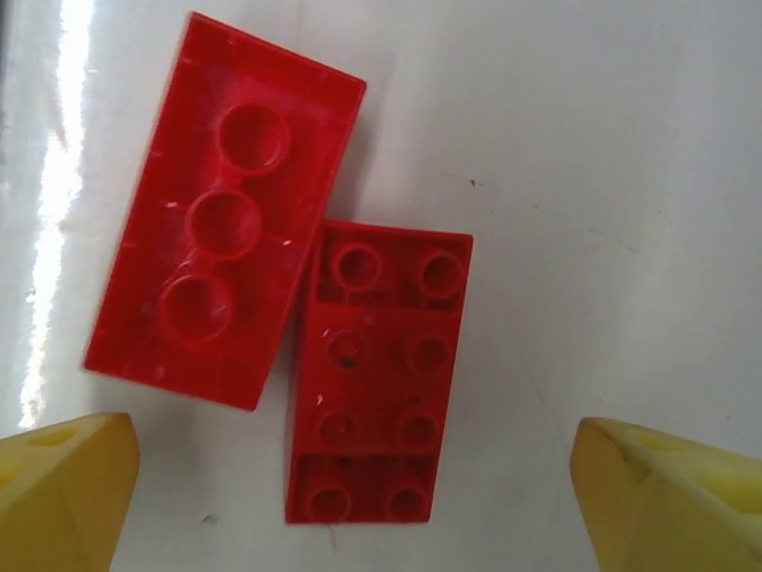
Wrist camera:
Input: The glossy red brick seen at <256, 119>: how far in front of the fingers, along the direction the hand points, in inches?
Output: 0.9 in
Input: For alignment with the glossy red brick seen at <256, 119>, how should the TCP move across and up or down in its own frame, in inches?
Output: Left 0.7 in, up 2.1 in
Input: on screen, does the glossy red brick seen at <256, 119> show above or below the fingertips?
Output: Above
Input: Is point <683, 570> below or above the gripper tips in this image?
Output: Below
